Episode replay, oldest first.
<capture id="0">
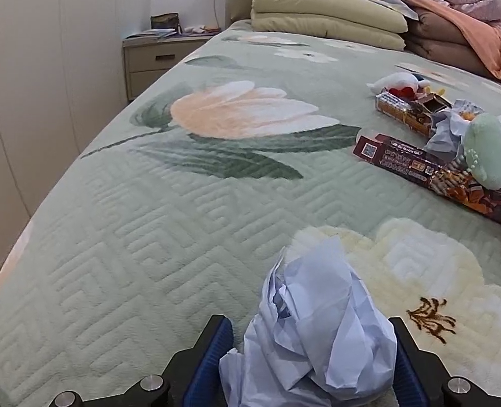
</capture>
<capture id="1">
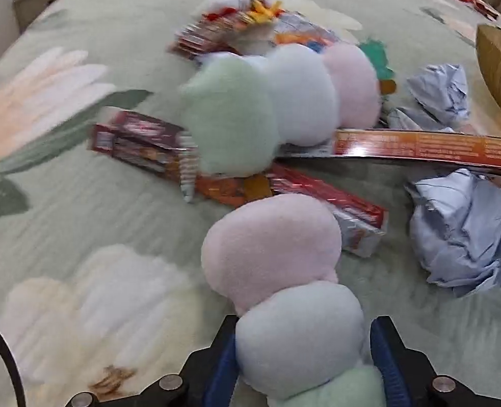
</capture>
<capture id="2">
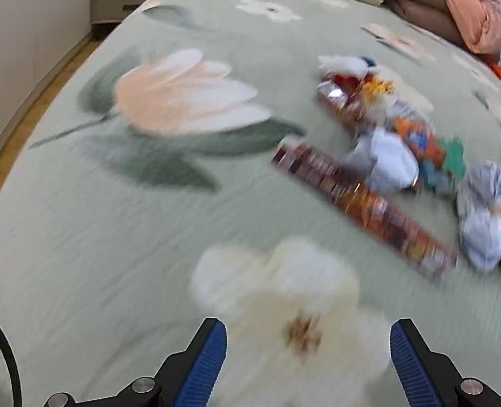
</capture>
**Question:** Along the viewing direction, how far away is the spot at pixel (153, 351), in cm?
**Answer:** 15.6

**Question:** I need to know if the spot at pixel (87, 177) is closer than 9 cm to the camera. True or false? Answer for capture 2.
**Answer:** false

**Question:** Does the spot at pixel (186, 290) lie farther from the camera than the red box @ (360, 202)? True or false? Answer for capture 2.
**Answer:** false

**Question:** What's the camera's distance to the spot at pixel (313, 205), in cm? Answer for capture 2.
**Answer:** 24.2

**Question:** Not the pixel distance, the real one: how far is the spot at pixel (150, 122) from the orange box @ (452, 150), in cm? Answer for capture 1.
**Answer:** 15.8

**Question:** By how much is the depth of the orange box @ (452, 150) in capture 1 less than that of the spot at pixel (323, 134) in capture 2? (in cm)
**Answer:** 18.0

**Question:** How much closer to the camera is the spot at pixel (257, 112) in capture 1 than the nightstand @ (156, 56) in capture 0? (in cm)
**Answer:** 135.2

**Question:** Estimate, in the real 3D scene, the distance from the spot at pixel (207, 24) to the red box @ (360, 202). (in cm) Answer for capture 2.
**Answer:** 38.6

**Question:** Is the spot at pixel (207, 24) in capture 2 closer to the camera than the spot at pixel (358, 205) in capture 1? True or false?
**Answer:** false

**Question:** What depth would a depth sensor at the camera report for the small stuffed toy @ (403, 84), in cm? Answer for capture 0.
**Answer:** 33.3

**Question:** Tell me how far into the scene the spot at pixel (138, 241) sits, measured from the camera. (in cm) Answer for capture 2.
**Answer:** 19.7

